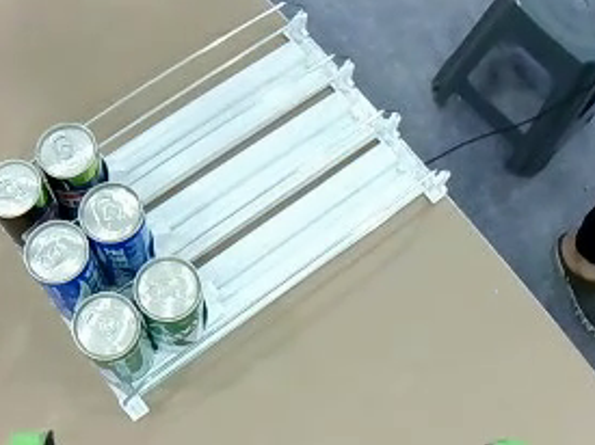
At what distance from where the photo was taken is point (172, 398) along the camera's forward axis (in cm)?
68.9

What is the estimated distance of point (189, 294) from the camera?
58.0cm

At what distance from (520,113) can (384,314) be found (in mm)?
1272

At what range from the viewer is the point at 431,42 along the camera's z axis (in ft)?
6.264

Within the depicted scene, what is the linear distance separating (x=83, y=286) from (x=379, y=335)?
282 millimetres

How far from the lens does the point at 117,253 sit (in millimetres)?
609

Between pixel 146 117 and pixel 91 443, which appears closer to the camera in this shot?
pixel 91 443

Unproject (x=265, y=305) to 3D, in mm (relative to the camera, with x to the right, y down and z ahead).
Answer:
(-30, 78, 724)

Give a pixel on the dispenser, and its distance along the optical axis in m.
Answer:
(299, 147), 0.778 m

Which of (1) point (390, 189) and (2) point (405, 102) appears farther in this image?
(2) point (405, 102)

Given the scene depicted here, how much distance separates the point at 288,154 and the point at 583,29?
96.6 centimetres

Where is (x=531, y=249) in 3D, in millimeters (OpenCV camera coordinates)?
(546, 61, 1765)

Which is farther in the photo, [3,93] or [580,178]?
[580,178]

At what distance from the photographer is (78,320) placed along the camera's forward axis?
1.848ft

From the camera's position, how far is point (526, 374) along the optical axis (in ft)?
2.384

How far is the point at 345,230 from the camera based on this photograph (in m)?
0.753

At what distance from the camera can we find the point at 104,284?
0.678 metres

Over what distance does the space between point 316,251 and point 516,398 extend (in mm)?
239
